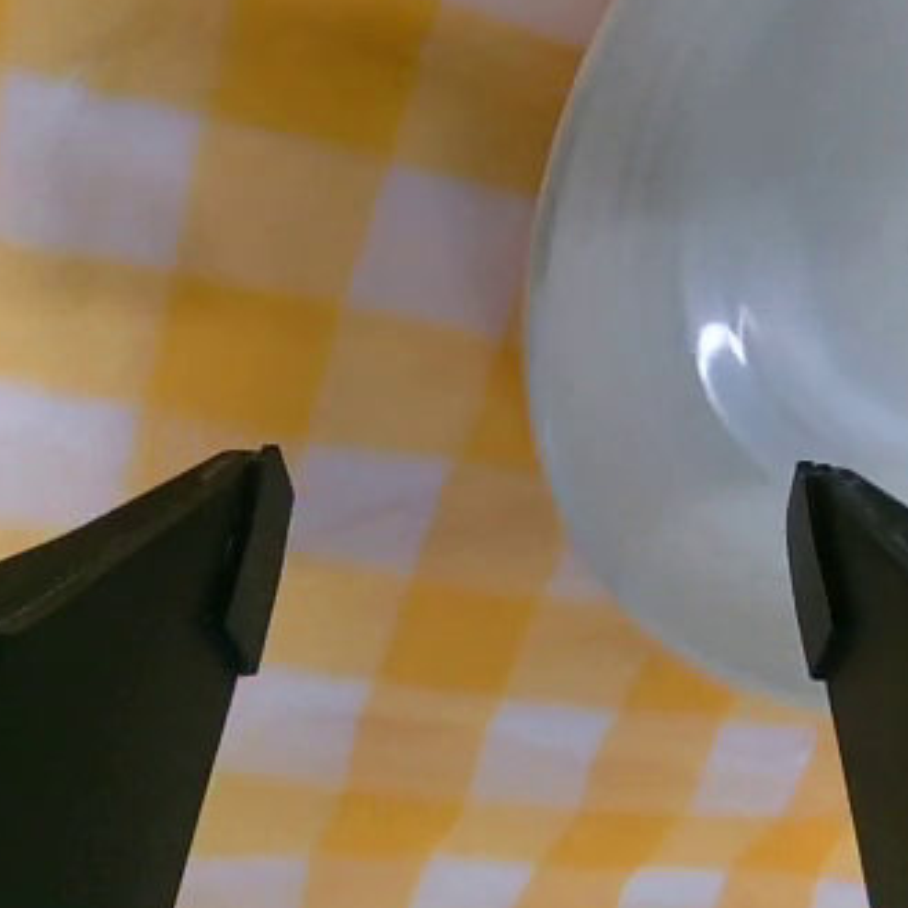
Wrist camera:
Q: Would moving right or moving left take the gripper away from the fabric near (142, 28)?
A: right
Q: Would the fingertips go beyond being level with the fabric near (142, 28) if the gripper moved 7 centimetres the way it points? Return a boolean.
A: true
